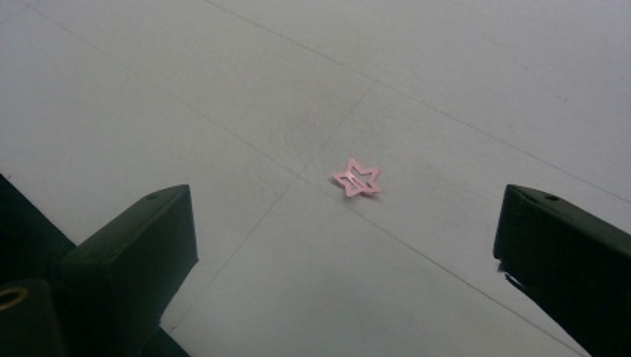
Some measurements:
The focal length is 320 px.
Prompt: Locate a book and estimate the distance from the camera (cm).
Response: I don't see the book anywhere in the frame.

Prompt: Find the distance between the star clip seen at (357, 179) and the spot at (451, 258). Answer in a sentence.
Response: The star clip seen at (357, 179) and the spot at (451, 258) are 6.8 cm apart.

